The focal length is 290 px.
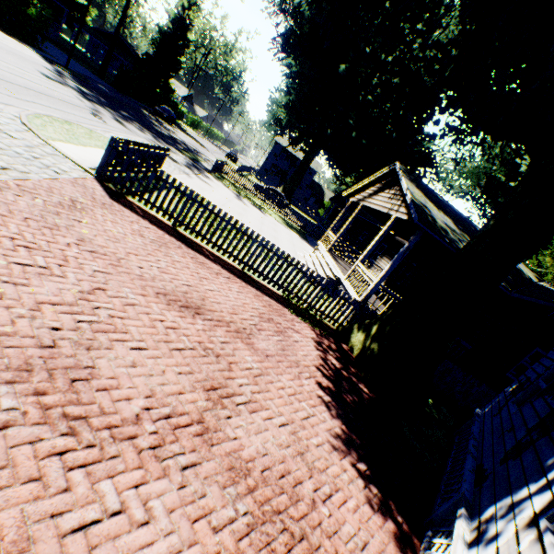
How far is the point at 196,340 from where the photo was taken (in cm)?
512

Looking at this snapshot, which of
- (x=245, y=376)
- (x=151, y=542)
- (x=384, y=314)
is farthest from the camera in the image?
(x=384, y=314)

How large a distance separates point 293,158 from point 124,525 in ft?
208

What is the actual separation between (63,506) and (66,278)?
319 cm

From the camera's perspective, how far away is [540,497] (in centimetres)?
291

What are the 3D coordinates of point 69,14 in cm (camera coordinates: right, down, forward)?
(-4251, -5383, 6088)

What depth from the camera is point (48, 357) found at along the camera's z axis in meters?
3.27

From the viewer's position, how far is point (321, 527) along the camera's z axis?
3.56 meters

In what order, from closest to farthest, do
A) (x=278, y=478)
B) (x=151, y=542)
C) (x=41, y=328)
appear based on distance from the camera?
(x=151, y=542), (x=41, y=328), (x=278, y=478)

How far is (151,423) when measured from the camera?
335 centimetres

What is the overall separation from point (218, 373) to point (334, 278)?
32.5 feet

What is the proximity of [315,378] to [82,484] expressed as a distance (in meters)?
4.76

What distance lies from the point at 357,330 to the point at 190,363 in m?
6.36

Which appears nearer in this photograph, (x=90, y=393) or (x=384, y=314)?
(x=90, y=393)

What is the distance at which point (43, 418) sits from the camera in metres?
2.75

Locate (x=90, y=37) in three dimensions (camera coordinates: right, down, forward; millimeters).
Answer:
(-35468, -45630, 56528)

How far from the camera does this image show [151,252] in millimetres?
6793

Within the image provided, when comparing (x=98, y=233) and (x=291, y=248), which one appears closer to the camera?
(x=98, y=233)

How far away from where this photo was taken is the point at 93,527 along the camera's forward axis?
233 cm

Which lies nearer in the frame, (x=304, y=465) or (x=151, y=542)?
(x=151, y=542)

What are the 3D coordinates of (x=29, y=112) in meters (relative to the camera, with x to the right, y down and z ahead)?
(-7.91, -5.26, 9.45)

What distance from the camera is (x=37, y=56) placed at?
793 inches

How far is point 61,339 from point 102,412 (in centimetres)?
112
